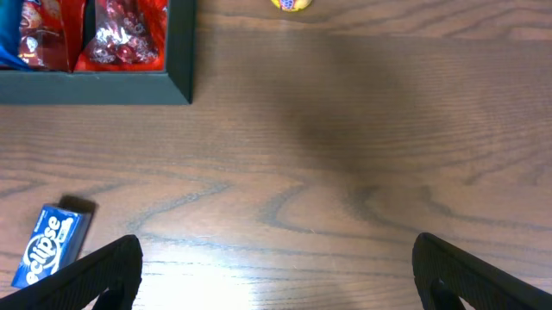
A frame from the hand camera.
A gripper heading camera-left to come level with the blue mint packet at (54, 244) halts here. Which error is this, stopped short or overshot?
Answer:
stopped short
After turning the picture upside down, would the blue mint packet at (54, 244) end up nearer the bottom edge than the red pouch at (125, 48)?
Answer:
no
Were the photo printed and hung upside down on a wall, which of the blue mint packet at (54, 244) or the red pouch at (125, 48) would be seen nearer the ceiling?
Answer:
the blue mint packet
